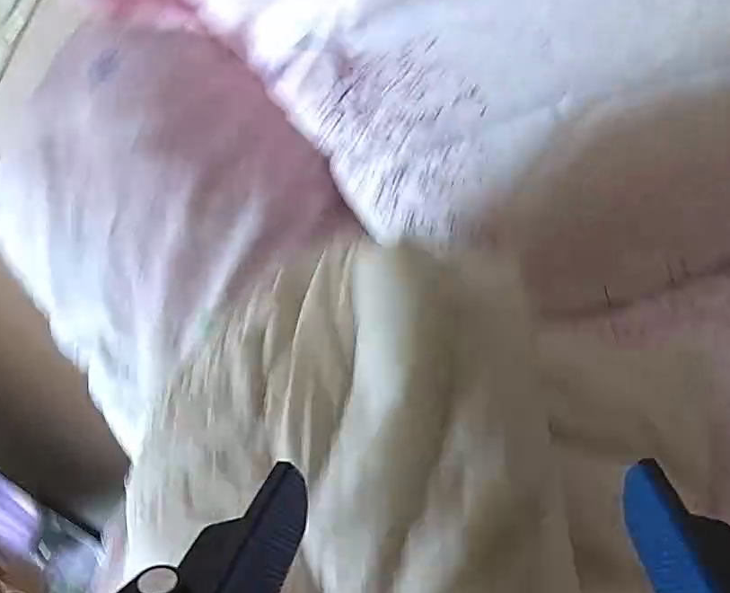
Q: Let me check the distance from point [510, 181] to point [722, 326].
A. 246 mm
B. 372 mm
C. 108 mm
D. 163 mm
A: C
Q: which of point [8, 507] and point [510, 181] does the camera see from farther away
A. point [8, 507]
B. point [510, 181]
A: A
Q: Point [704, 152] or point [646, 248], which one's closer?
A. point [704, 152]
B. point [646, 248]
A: A
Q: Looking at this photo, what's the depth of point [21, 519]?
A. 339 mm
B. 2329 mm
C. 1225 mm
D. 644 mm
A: B
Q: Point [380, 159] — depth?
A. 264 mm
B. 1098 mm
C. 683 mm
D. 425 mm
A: A
